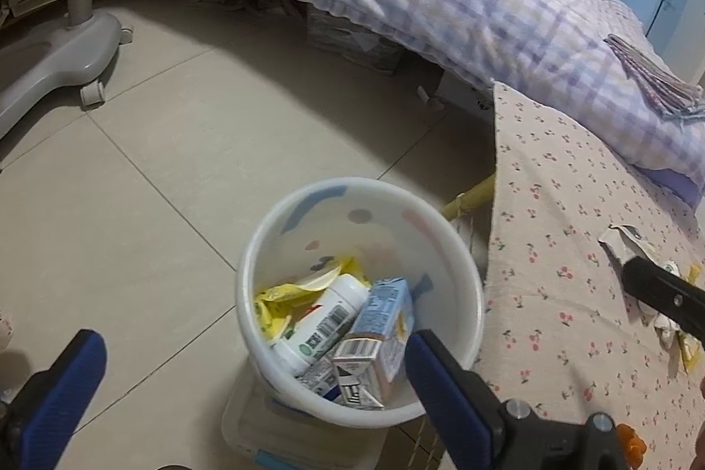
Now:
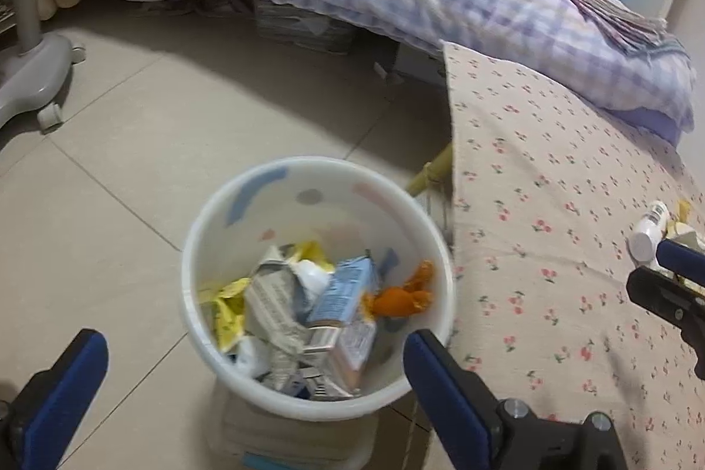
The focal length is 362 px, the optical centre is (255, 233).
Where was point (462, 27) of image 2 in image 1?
[512, 68]
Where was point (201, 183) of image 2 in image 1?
[239, 181]
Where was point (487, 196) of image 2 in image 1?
[520, 238]
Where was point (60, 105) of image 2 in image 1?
[103, 84]
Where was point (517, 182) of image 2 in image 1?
[548, 228]
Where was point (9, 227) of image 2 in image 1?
[39, 198]
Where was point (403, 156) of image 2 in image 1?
[436, 183]
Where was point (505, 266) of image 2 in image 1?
[528, 305]
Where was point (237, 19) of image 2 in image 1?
[288, 22]
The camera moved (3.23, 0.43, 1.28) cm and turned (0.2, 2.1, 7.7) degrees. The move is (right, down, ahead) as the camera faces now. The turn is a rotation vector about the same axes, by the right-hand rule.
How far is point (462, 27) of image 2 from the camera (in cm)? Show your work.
Match in image 1: (512, 68)
Lens distortion: too large to triangulate
Depth by eye ~ 41.5 cm
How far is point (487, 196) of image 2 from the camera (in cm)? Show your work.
Match in image 1: (520, 238)
Lens distortion: too large to triangulate
Depth by eye ~ 24.8 cm
